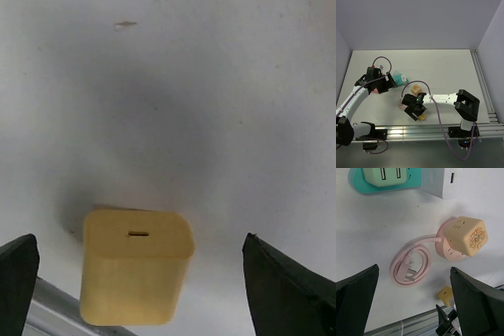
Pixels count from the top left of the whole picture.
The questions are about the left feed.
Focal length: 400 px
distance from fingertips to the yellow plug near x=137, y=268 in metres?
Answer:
0.009 m.
